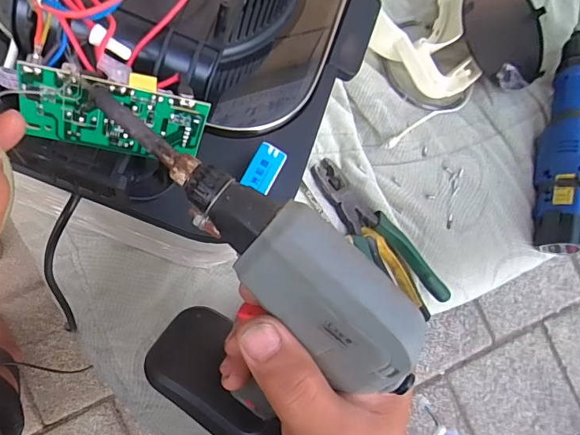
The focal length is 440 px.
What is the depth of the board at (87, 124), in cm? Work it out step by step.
Edges: (18, 97), (201, 136)
Physical size ≈ 9.5 cm
Apparent size = √((201 − 18)² + (136 − 97)²) = 187 px
Distance from the camera = focal length × physical size / apparent size = 440 × 9.5 / 187 = 22.4 cm
